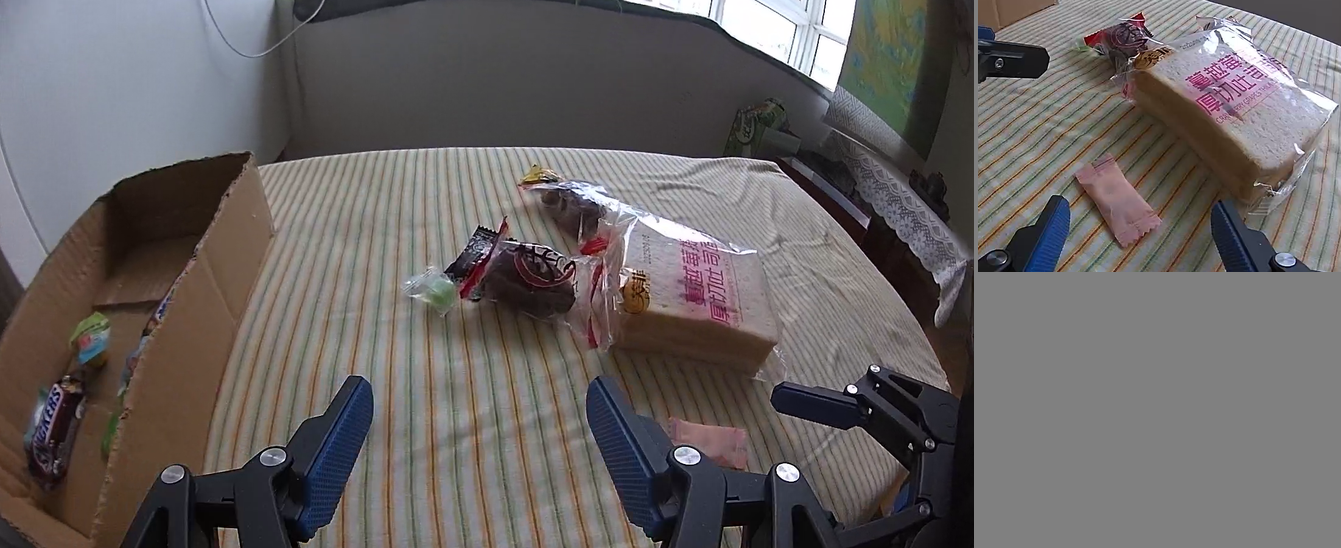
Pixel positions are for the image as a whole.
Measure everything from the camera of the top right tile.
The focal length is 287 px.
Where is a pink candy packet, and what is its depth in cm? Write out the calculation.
Location: (1119, 206)
Opposite edges: (1099, 211), (1134, 188)
Span in pixels = √((1134 - 1099)² + (211 - 188)²) = 42 px
Physical span ≈ 2.0 cm
Depth = focal length · physical span / span in pixels = 287 · 2.0 / 42 = 13.7 cm
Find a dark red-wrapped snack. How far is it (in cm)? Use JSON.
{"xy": [1122, 39], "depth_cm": 20.4}
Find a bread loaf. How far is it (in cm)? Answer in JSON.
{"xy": [1233, 106], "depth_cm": 13.9}
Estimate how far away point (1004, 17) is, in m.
0.28
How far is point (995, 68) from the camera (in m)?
0.12
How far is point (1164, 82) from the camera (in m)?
0.15
